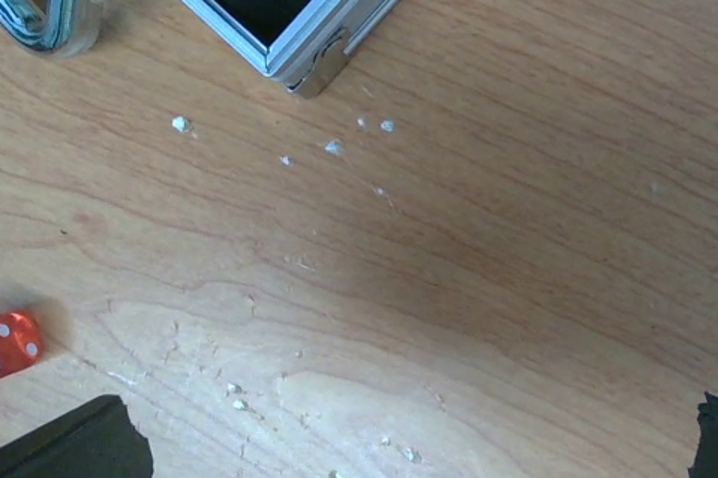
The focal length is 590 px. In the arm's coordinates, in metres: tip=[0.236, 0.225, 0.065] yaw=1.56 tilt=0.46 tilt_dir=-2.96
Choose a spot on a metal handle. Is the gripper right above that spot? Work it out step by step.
Metal handle: pixel (65, 30)
Where the gripper would land: (437, 352)
Gap right in the picture: about -0.090 m
Gap up in the picture: about 0.079 m
Picture right, in the arm's axes = (cos(yaw), sin(yaw)) = (cos(1.56), sin(1.56)) = (0.011, 1.000)
Picture up, in the arm's axes = (-sin(yaw), cos(yaw)) = (-1.000, 0.011)
Move = gap right * picture right + gap up * picture up = -0.090 * (0.011, 1.000) + 0.079 * (-1.000, 0.011) = (-0.080, -0.089) m
Goal = tip + move = (0.236, 0.225) + (-0.080, -0.089) = (0.156, 0.136) m
Length of the move = sqrt((-0.080)^2 + (-0.089)^2) = 0.120 m
Lined up (within 0.02 m)? 0.120 >= 0.02, so no
